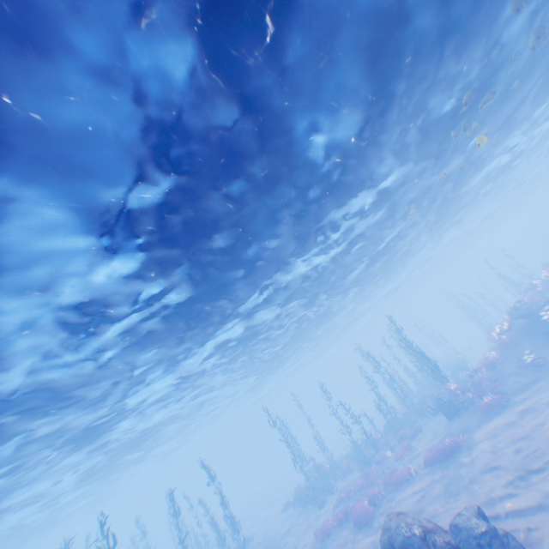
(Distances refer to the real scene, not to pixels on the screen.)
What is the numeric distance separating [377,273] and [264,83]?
25.5m

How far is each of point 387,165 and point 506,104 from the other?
882 cm

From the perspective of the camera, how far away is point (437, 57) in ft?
30.8

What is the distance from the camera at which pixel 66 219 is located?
21.6 ft

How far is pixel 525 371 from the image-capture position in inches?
689

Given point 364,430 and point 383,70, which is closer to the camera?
point 383,70

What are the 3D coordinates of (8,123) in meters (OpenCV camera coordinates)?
(-4.62, -2.63, 4.77)

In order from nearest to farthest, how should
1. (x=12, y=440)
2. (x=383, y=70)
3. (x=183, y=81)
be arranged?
(x=183, y=81) → (x=383, y=70) → (x=12, y=440)

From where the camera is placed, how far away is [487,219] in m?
43.2

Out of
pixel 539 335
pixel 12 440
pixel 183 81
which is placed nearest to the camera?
pixel 183 81

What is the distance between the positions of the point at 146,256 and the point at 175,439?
39671 mm

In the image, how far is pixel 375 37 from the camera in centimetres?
746

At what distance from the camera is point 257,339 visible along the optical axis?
23391 mm

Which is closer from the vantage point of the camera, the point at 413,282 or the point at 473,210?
the point at 473,210

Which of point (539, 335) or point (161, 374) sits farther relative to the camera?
point (539, 335)

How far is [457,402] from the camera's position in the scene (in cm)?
1892

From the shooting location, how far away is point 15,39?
4.12 meters

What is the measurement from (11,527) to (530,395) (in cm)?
4380

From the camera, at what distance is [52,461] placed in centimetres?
1850

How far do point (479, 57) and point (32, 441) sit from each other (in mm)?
27388

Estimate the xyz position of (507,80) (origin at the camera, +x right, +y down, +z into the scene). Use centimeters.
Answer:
(1122, -936, 1323)

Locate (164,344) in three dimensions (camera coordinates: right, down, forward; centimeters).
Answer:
(-581, 369, 1447)

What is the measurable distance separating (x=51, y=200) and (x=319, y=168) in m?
8.32
